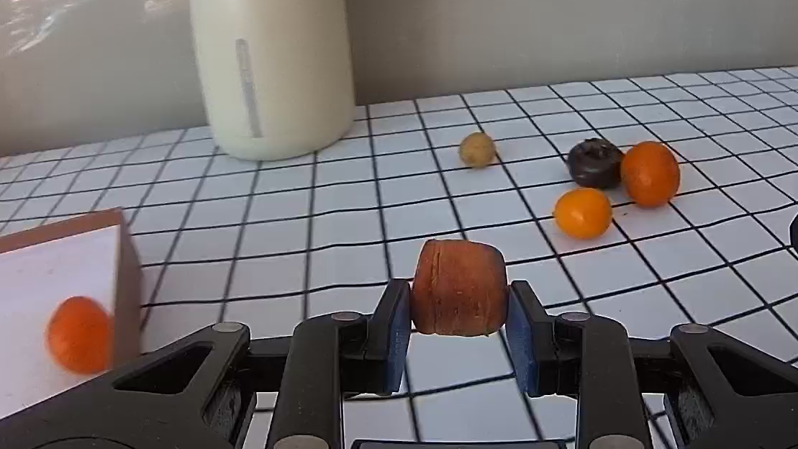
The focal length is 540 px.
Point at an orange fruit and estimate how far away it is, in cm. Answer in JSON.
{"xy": [649, 168], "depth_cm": 33.2}
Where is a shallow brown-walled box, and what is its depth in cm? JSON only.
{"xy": [90, 252], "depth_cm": 27.0}
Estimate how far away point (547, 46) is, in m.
0.589
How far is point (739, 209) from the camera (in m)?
0.338
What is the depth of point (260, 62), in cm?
39.3
